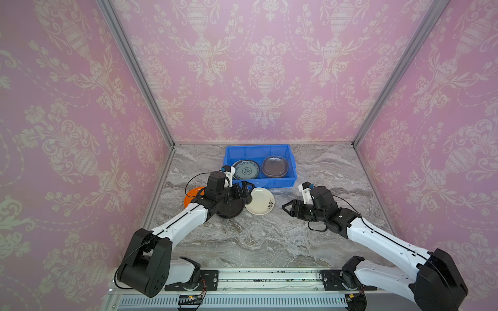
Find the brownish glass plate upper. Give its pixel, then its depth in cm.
(274, 166), 110.0 cm
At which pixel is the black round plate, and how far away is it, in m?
(230, 208), 0.770 m
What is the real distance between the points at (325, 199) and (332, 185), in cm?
45.7
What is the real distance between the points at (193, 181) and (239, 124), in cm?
42.7
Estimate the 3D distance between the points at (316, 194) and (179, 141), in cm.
98.0
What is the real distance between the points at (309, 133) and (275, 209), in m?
0.550
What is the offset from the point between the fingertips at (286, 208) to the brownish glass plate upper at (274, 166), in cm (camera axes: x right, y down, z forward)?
-2.0, -17.2, 27.9
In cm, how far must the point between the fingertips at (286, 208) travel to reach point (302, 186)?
11.9
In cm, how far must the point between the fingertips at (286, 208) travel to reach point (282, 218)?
12.1
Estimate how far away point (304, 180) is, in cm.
106.1
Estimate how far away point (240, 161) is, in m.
1.105
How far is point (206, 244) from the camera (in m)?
0.846
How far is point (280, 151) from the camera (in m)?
1.138
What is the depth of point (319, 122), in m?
1.151
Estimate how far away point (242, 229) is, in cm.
88.7
